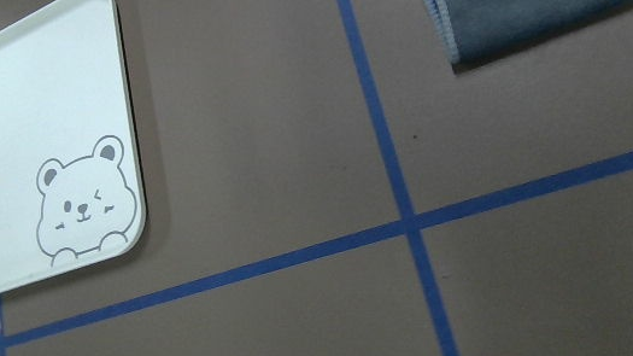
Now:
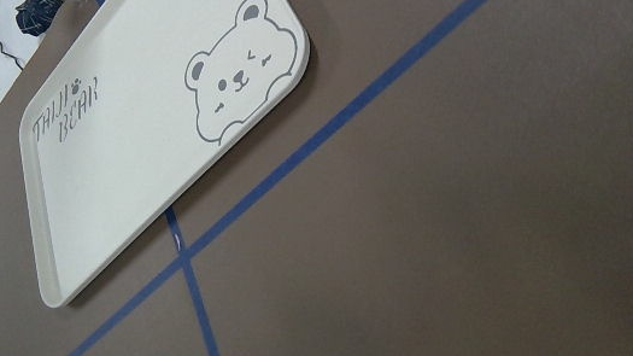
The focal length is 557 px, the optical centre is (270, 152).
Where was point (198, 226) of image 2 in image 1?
[18, 322]
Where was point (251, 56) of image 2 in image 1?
[97, 195]
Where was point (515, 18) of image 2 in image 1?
[287, 300]
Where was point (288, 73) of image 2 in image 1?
[123, 233]
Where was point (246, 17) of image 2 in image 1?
[103, 154]
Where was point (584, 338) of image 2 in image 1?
out of view
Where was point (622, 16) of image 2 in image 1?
[346, 344]
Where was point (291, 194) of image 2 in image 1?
[97, 340]
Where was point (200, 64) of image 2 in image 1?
[53, 172]
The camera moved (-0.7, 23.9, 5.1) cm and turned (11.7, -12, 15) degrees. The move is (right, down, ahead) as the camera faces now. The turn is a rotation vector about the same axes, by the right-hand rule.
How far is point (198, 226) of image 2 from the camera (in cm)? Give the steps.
Match in image 1: (18, 322)
Lens distortion: small
Corrected for the turn = (18, 322) rotated by (-11.7, 12, -15) degrees = (198, 489)
Disparity in y = 489 - 226 = 263 px
Pixels from centre = 489 - 152 = 337 px
Depth = (focal length × move down - pixels from centre × move ahead) / disparity = (557 × 23.9 - 337 × 5.1) / 263 = (13312.3 - 1718.7) / 263 = 11593.6 / 263 = 44.1 cm
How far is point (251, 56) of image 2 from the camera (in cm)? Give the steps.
Match in image 1: (97, 195)
Lens distortion: small
Corrected for the turn = (97, 195) rotated by (-11.7, 12, -15) degrees = (245, 337)
Disparity in y = 337 - 56 = 281 px
Pixels from centre = 337 - 152 = 185 px
Depth = (focal length × move down - pixels from centre × move ahead) / disparity = (557 × 23.9 - 185 × 5.1) / 281 = (13312.3 - 943.5) / 281 = 12368.8 / 281 = 44.0 cm
